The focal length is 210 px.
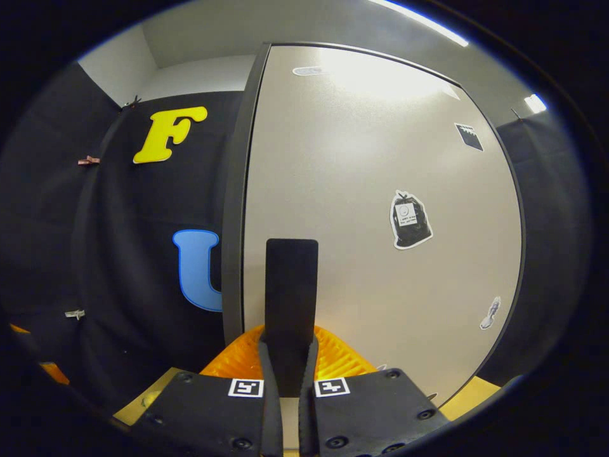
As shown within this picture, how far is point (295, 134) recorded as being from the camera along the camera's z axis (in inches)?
6.48

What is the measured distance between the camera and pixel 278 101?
170 mm

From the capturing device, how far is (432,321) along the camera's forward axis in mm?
156

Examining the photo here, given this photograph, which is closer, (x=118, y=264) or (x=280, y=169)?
(x=280, y=169)

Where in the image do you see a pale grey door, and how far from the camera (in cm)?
[373, 209], 16.0 cm

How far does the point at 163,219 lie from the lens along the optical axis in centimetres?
55.7

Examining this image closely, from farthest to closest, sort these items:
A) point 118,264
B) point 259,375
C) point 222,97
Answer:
point 222,97
point 118,264
point 259,375

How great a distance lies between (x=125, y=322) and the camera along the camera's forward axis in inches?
16.15

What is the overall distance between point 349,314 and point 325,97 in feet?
0.779

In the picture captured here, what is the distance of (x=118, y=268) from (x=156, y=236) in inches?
8.66

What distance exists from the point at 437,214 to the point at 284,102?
196 mm

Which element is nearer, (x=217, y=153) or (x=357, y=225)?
(x=357, y=225)

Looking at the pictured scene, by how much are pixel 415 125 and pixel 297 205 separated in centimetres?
17.3

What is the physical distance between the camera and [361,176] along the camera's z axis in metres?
0.163

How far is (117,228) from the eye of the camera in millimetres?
525

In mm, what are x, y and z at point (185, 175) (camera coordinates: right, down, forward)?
(-411, -215, 599)

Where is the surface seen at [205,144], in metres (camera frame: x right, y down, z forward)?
(-0.357, -0.359, 0.628)

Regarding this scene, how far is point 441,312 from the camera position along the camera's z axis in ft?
0.516

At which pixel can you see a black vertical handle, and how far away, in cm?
[291,298], 10.6 cm
